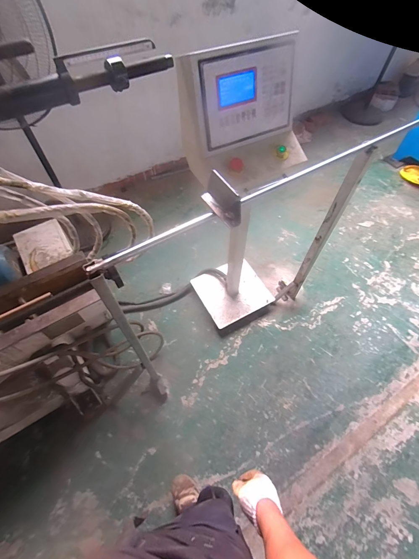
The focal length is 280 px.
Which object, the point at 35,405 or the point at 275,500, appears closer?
the point at 275,500

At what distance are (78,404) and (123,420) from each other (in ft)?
0.76

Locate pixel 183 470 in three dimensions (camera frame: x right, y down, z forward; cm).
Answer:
(-11.7, 85.1, 122.7)

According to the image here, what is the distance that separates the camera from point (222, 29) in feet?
5.87

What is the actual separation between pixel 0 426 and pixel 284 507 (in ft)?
4.13

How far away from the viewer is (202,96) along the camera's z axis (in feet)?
2.49

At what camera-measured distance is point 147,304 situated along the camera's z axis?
169.3cm

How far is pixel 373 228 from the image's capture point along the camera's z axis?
80.40 inches

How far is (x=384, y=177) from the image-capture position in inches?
92.22

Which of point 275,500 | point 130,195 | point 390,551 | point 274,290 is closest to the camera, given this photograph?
point 275,500

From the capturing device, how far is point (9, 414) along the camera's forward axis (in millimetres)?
1168

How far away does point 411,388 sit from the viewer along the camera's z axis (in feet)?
4.73

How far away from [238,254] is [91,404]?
103.7cm

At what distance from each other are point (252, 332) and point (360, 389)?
24.26 inches

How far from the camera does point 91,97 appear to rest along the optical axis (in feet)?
4.82

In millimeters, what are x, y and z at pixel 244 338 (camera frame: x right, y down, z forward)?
(198, 336, 1580)

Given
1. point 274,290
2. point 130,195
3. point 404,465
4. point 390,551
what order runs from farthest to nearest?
point 130,195, point 274,290, point 404,465, point 390,551

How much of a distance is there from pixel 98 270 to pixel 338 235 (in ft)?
6.03

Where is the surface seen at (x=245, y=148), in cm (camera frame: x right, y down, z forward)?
(11.4, -41.3, 86.9)

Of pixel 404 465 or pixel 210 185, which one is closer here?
pixel 210 185

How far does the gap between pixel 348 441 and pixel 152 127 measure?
2.15 metres

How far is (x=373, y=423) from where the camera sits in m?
1.35
